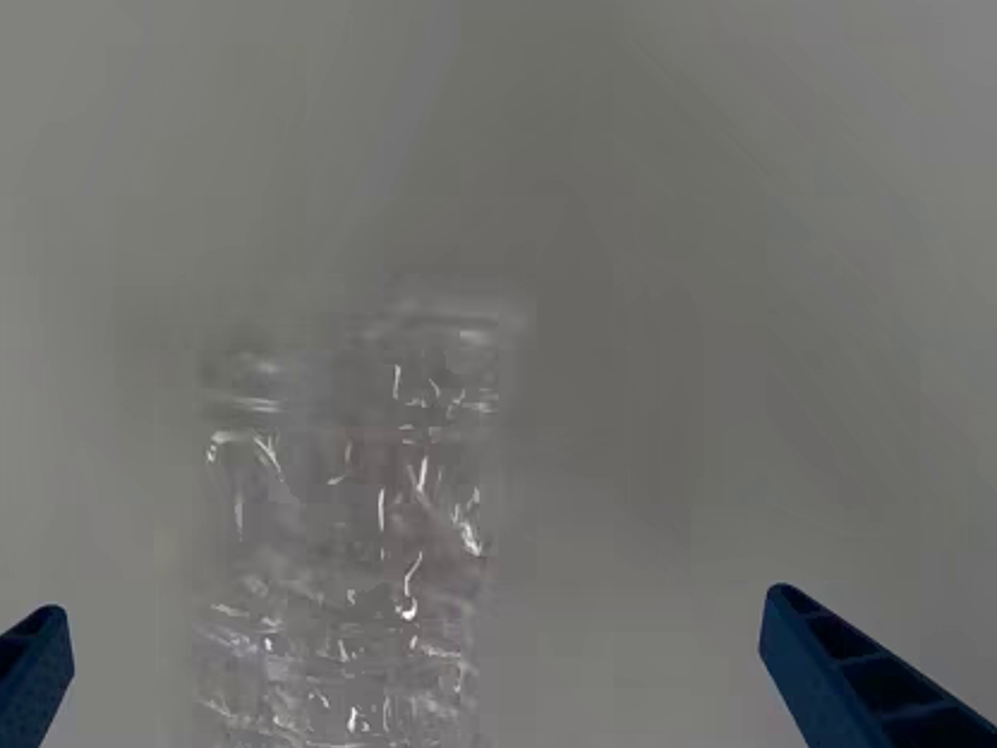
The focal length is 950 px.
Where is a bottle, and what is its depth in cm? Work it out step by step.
Position in the image: (351, 519)
Endpoints: (193, 679), (475, 698)
Size in the image = √((475 − 193)² + (698 − 679)²) = 283 px
Real size ≈ 6.7 cm
Distance = focal length × real size / size in the image = 950 × 6.7 / 283 = 22.5 cm
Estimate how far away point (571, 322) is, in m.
0.202
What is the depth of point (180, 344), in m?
0.221
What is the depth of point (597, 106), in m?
0.200
